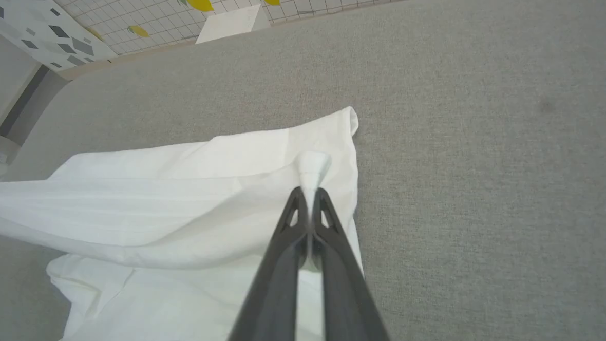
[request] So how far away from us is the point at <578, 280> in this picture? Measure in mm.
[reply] 155 mm
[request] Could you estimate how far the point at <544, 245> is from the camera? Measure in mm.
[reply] 168 mm
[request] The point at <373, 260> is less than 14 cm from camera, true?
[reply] no
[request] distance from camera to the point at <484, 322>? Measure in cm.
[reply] 16.1 cm
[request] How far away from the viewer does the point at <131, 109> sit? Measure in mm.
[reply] 389 mm
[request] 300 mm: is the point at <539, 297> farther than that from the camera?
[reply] no
